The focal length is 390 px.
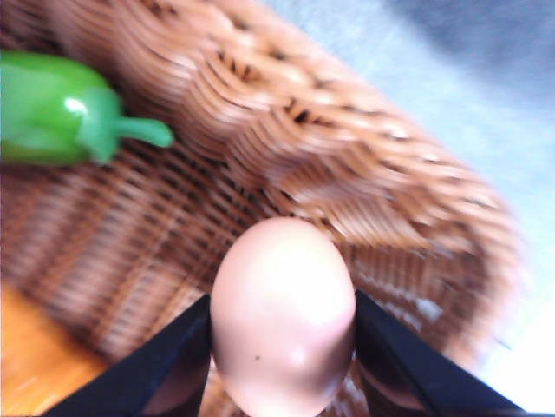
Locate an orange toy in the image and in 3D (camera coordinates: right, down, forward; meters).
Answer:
(30, 369), at (-0.075, 0.047, 0.115)

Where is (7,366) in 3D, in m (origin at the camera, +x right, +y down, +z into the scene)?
(-0.080, 0.045, 0.112)

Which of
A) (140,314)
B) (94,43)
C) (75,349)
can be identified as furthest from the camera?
(140,314)

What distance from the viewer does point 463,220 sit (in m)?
0.110

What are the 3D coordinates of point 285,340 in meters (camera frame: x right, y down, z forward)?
(-0.001, 0.029, 0.087)

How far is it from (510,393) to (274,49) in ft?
0.681

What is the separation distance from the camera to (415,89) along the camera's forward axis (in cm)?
16.4

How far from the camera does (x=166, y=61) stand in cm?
10.5

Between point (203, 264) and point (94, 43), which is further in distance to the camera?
point (203, 264)

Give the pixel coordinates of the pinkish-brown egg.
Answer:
[282, 314]

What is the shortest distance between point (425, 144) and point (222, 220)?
0.084 m

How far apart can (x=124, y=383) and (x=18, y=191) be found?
10.0 cm

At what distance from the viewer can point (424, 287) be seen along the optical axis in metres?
0.134

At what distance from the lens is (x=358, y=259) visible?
0.521 ft

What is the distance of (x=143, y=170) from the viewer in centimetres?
14.4

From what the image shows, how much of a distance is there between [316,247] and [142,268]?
84 mm

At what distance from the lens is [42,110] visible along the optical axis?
102mm

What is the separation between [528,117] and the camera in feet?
0.570

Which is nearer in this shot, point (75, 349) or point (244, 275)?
point (244, 275)

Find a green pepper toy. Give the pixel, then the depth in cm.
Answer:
[61,122], 10.4 cm
